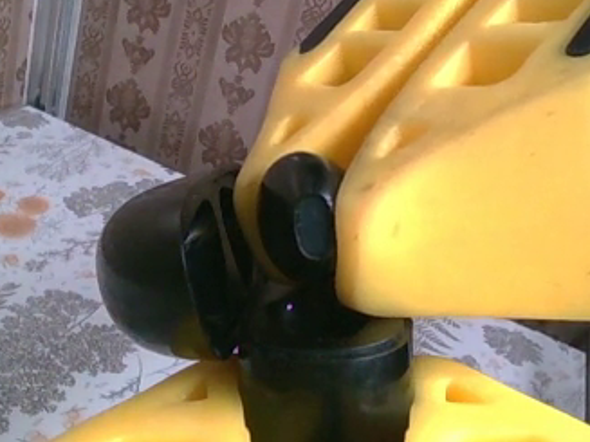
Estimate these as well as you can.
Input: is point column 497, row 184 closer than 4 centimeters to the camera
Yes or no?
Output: No.
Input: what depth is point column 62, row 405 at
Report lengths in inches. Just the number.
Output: 19.7
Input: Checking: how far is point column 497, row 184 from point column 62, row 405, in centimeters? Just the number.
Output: 47.6
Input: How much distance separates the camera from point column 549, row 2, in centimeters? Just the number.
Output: 8.8
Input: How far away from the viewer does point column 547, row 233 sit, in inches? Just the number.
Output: 3.2
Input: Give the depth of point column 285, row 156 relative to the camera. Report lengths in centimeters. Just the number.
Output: 8.5
